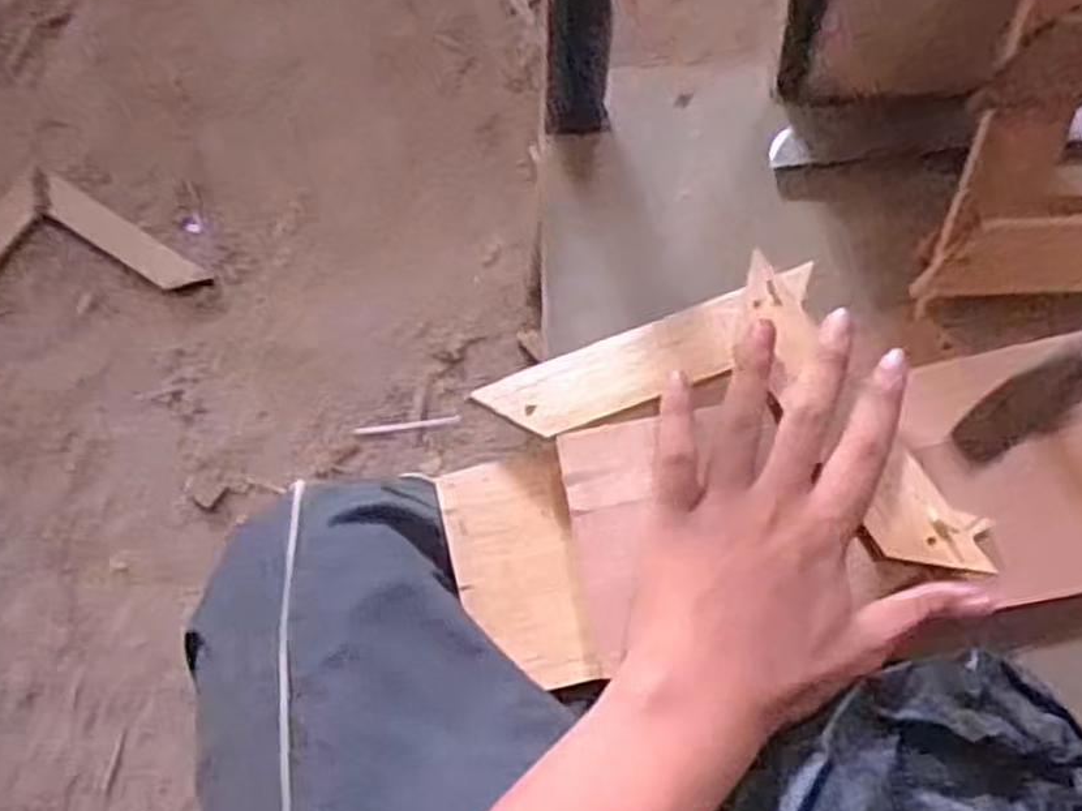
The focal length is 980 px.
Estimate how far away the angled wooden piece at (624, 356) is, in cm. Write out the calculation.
Edge pixels: (470, 399), (743, 297)
True size ~ 13.4 cm
Size in the image = sqrt((743 - 470)**2 + (399 - 297)**2) = 291 px
Distance from the camera = focal length * true size / size in the image = 980 * 13.4 / 291 = 45.1 cm
